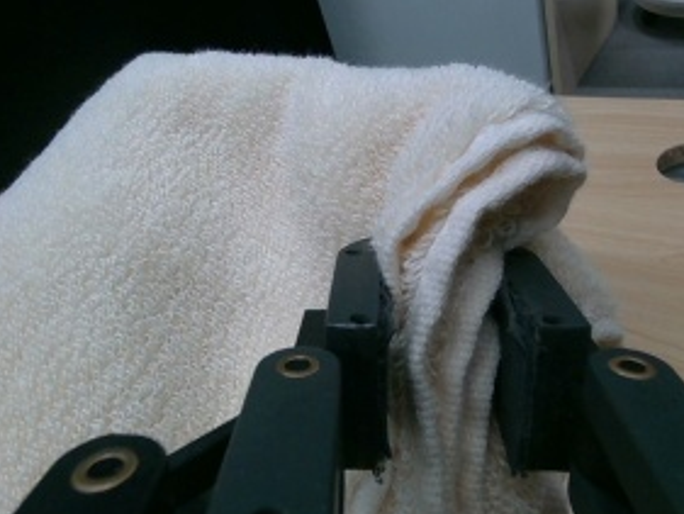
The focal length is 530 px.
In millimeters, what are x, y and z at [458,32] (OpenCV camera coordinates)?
(338, -645, 1488)

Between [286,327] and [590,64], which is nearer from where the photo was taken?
[286,327]

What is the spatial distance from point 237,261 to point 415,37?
5.282 feet

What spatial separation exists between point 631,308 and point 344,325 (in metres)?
0.270

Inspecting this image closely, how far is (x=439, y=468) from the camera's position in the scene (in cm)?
8.1

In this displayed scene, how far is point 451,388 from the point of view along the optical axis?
0.083 metres

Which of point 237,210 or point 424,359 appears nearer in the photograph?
point 424,359

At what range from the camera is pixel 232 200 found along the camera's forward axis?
0.137 meters

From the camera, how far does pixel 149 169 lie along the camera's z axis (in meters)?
0.141

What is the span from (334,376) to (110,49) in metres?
1.326

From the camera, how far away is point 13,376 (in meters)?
0.117

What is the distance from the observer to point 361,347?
0.245 ft

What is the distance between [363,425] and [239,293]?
0.060 m

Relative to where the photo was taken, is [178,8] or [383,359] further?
[178,8]

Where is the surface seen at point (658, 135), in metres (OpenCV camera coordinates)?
(0.245, -0.094, 0.388)

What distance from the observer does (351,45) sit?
1.719 meters

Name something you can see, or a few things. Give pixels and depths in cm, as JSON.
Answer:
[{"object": "towel", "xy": [174, 274], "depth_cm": 12.9}]

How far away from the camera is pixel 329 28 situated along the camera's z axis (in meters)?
1.713
